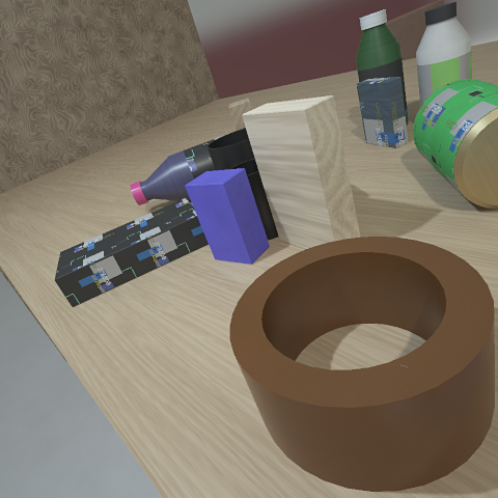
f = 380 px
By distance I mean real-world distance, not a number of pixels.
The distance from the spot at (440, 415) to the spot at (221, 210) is 0.209 meters.
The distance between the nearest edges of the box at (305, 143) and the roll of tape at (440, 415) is 0.053 meters.
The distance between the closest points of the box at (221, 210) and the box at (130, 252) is 0.026 meters.
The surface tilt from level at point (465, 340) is 0 degrees.
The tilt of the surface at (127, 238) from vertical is 90 degrees.
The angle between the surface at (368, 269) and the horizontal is 90 degrees.
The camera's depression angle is 27 degrees.
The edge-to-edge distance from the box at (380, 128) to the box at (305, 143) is 0.185 meters.
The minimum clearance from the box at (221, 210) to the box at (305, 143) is 0.012 meters.
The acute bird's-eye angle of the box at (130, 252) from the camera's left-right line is 22 degrees.
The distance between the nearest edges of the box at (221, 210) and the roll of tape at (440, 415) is 0.092 meters.
